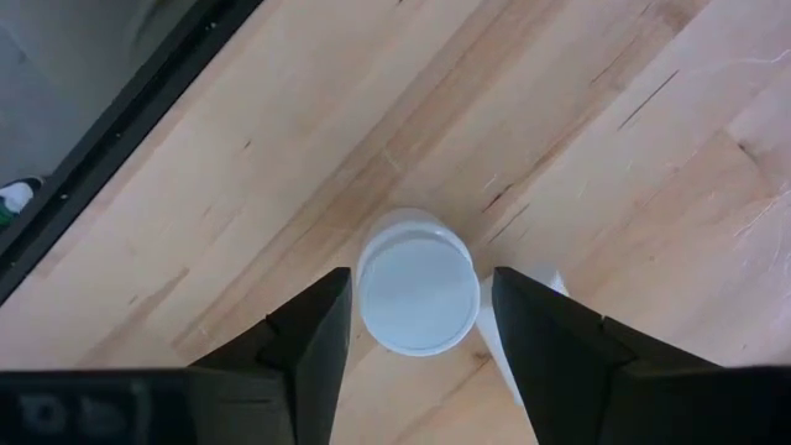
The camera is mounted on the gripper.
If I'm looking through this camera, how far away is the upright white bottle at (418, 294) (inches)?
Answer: The range from the camera to the upright white bottle at (418, 294) is 4.5 inches.
